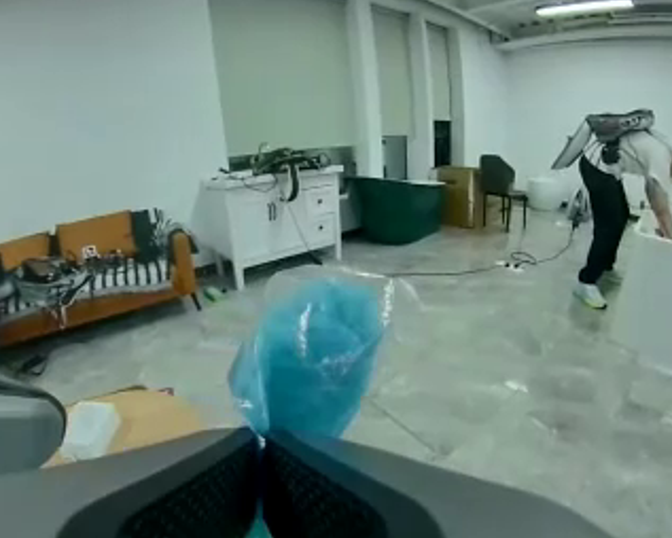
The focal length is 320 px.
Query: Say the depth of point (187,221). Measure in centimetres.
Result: 227.0 cm.
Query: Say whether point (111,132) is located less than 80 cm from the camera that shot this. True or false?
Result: False
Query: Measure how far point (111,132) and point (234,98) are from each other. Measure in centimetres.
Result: Close to 104.4 cm.
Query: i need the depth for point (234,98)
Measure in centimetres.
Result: That's 236.2 cm.
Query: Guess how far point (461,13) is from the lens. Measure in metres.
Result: Point (461,13) sits about 3.408 m away.
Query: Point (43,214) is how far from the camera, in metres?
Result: It's about 1.574 m away.
